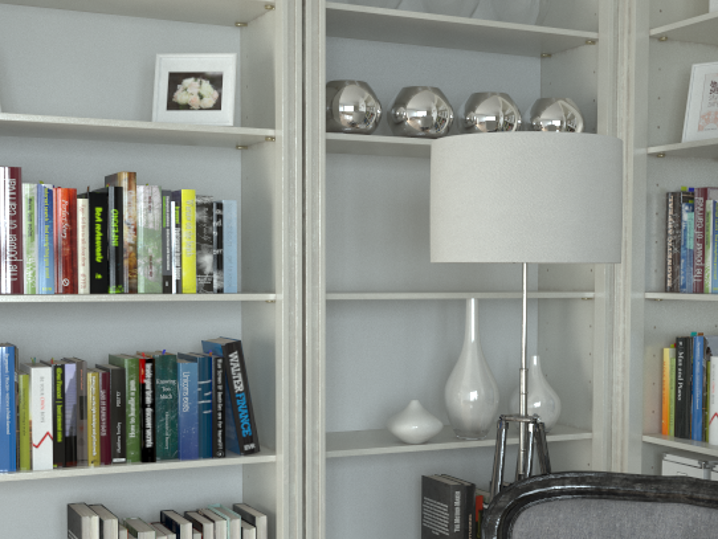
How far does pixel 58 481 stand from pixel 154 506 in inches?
10.5

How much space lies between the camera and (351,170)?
340 centimetres

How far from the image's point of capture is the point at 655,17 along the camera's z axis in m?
3.34

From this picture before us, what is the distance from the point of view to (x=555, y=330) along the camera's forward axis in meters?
3.58

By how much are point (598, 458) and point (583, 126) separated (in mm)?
949

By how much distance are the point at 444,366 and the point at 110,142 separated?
117 centimetres

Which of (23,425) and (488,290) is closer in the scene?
(23,425)

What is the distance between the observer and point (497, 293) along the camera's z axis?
322 cm

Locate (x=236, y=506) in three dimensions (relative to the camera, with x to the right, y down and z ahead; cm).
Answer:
(-32, 63, 308)

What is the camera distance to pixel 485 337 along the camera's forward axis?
3.59 meters

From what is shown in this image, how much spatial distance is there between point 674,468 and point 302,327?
1140mm

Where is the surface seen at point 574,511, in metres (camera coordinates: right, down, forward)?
(0.45, 0.51, 2.41)

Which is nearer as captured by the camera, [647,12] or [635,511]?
[635,511]

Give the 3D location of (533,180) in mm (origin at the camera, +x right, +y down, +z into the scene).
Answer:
(359, -182, 2426)

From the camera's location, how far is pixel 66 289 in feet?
9.12

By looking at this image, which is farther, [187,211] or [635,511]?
[187,211]

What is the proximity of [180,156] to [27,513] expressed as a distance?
3.34ft

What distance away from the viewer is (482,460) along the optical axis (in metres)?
3.59

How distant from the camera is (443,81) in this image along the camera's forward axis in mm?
3528

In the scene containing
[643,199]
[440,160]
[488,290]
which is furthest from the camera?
[488,290]

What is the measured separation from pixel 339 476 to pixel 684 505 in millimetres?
1256

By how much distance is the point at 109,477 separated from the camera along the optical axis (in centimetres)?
311

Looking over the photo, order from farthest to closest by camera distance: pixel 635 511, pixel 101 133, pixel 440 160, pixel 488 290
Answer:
pixel 488 290
pixel 101 133
pixel 440 160
pixel 635 511
